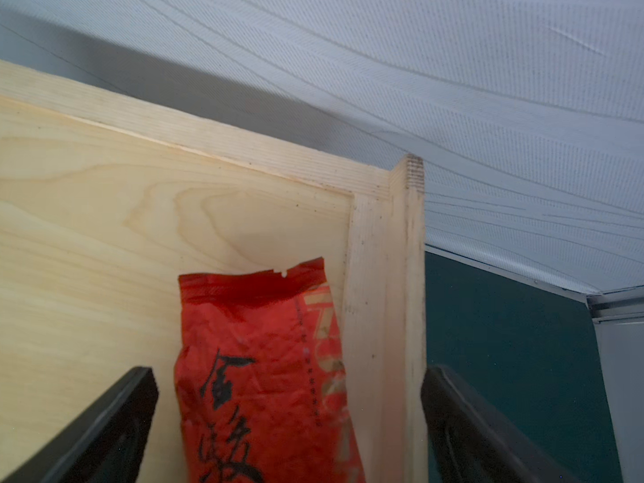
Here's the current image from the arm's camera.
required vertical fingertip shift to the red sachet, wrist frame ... 0.7 cm up
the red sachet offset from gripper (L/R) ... 0.7 cm to the left
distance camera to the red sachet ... 9.2 cm
